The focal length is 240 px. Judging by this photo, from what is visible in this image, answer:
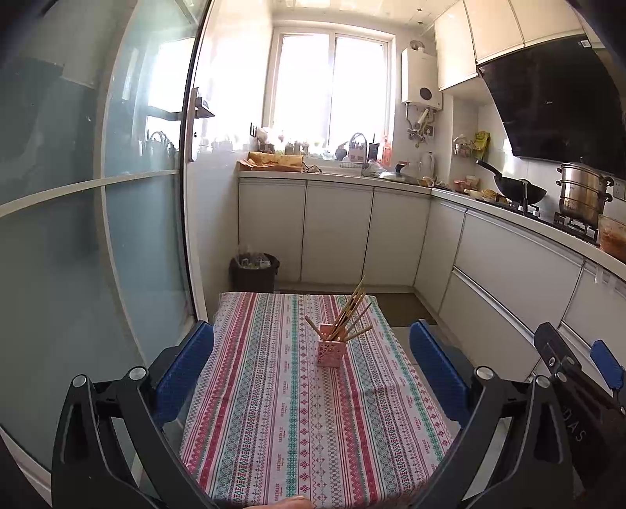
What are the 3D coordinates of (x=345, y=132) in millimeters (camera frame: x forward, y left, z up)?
(1851, -275, 1048)

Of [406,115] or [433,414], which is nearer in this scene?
[433,414]

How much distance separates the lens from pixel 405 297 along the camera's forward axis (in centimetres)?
159.7

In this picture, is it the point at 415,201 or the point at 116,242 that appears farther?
the point at 415,201

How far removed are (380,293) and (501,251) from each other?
0.95 metres

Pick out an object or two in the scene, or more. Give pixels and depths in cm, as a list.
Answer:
- small pink perforated holder (330, 353): 59.4 cm
- striped patterned tablecloth (274, 423): 42.7 cm

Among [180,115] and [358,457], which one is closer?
[358,457]

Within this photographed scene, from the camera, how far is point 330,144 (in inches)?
73.79

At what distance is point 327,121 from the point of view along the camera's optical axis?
1.82 m

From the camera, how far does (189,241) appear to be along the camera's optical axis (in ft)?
1.67

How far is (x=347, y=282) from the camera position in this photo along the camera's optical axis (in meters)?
1.58

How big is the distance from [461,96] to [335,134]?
1.12 metres

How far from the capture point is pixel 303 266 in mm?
1523

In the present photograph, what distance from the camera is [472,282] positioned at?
3.185 ft

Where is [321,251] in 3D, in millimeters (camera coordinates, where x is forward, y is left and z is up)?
(1490, -55, 30)

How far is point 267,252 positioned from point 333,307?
0.72m

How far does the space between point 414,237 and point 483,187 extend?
29.94 inches

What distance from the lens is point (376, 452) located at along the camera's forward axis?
1.180 feet
